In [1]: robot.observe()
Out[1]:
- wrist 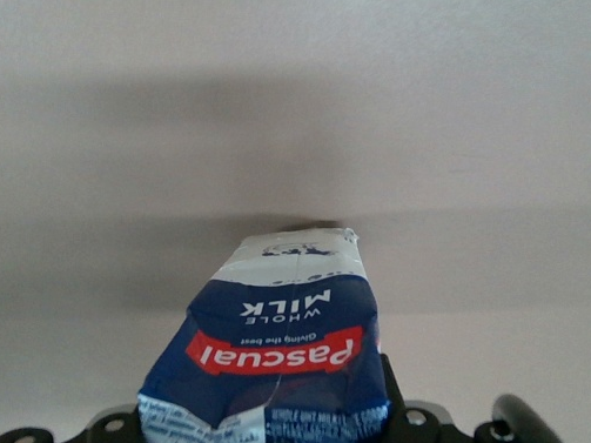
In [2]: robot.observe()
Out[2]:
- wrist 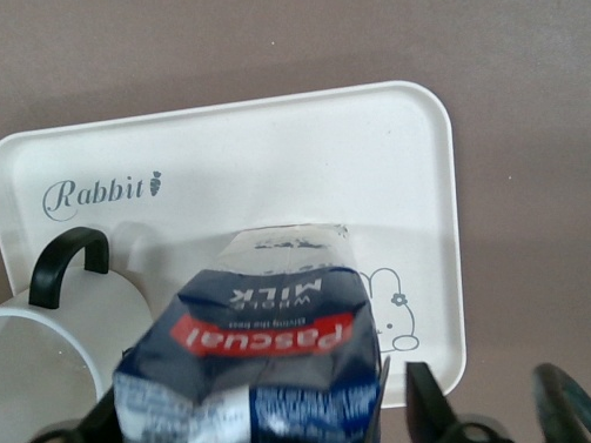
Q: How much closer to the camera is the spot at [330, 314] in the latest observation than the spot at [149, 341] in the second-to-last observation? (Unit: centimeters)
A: 21.9
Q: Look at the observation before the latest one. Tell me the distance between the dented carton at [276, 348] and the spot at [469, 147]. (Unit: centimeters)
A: 21.3
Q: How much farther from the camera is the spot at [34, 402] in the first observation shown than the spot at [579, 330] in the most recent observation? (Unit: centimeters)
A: 8.1
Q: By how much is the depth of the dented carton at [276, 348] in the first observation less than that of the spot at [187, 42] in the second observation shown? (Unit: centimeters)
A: 13.9
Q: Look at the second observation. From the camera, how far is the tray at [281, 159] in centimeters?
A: 29.3
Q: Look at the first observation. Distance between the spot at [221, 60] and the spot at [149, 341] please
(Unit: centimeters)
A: 22.1
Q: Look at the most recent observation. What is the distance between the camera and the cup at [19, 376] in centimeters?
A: 29.4
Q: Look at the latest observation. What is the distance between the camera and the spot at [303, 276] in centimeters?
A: 17.6
